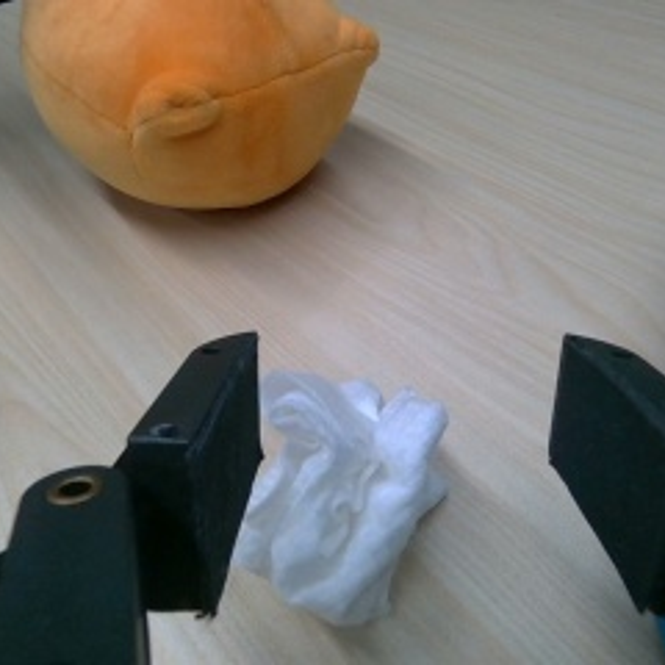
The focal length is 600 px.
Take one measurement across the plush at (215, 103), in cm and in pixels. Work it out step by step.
Actual size ≈ 12.7 cm
Edge pixels: (37, 103), (353, 103)
Apparent size = 353 - 37 = 316 px
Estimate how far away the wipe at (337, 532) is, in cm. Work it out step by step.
Actual size ≈ 6.2 cm
Edge pixels: (324, 617), (362, 382)
Apparent size = √((362 - 324)² + (617 - 382)²) = 238 px
Depth = focal length × actual size / apparent size = 600 × 6.2 / 238 = 15.6 cm
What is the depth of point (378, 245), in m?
0.254
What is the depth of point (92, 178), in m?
0.306
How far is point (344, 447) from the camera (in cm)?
14.5
